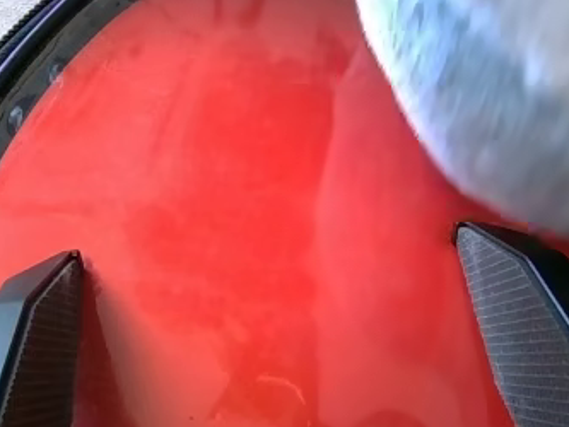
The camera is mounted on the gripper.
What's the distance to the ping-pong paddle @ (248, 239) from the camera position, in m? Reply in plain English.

Relative to the camera, the ping-pong paddle @ (248, 239) sits at a depth of 0.129 metres.

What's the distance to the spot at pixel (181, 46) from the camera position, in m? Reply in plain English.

Relative to the camera, the spot at pixel (181, 46) sits at a depth of 0.143 metres.

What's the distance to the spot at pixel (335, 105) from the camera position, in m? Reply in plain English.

Relative to the camera, the spot at pixel (335, 105) sits at a depth of 0.140 metres.

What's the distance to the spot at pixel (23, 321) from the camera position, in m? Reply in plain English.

Relative to the camera, the spot at pixel (23, 321) sits at a depth of 0.093 metres.

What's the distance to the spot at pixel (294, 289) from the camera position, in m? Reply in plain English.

Relative to the camera, the spot at pixel (294, 289) sits at a depth of 0.127 metres.

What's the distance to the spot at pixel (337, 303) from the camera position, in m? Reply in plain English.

Relative to the camera, the spot at pixel (337, 303) sits at a depth of 0.126 metres.

